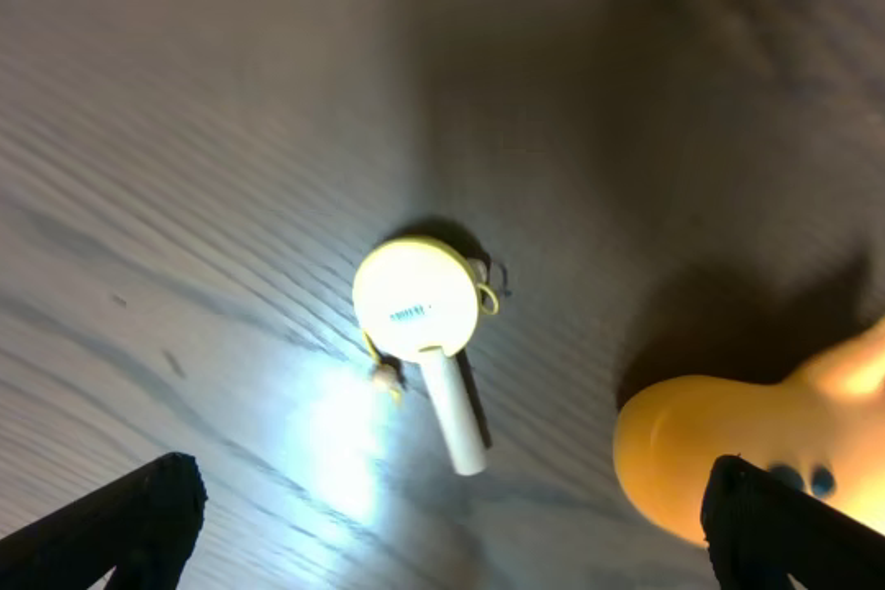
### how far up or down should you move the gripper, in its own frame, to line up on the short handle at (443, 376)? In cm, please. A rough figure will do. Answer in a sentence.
For the arm to point straight at the short handle at (443, 376), its up/down shift in the gripper's own frame is 5 centimetres down.

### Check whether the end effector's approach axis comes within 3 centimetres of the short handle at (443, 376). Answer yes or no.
No.

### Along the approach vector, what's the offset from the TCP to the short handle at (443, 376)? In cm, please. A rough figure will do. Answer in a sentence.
In the gripper's forward direction, the gap from the tips to the short handle at (443, 376) measures 11 centimetres.

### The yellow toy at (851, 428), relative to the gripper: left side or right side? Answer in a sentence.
In this image, the yellow toy at (851, 428) sits on the gripper's right.

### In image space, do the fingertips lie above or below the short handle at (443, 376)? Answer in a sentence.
In the picture, the fingertips are below the short handle at (443, 376).

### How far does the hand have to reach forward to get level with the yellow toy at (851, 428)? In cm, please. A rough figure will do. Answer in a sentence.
The approach-axis offset between the TCP and the yellow toy at (851, 428) is 6 centimetres.

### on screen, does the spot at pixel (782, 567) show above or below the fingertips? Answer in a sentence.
The spot at pixel (782, 567) appears below the fingertips in the image.

